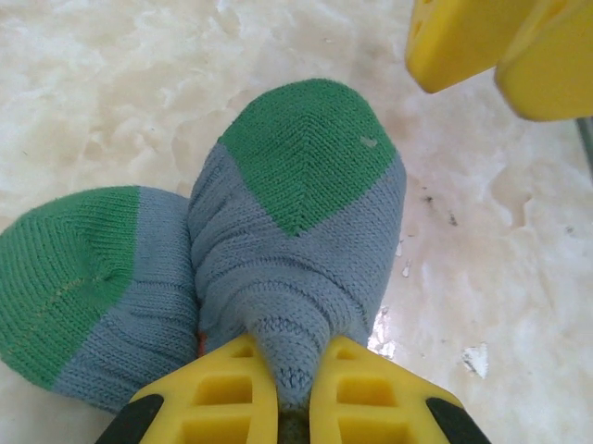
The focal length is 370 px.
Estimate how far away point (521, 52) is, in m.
0.068
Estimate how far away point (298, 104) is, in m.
0.094
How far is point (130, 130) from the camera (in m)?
0.158
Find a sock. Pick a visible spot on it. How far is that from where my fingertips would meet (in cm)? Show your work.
Where the fingertips would meet: pixel (293, 357), depth ≈ 9.4 cm
Sock: pixel (99, 307), depth ≈ 9.7 cm
Forward = object depth - fingertip depth = 9.7 - 9.4 = 0.3 cm
Right of the fingertips ≈ -5.2 cm
Down from the fingertips ≈ -1.2 cm
Total distance = sqrt(forward^2 + right^2 + down^2) = sqrt(0.3^2 + (-5.2)^2 + (-1.2)^2) = 5.3 cm
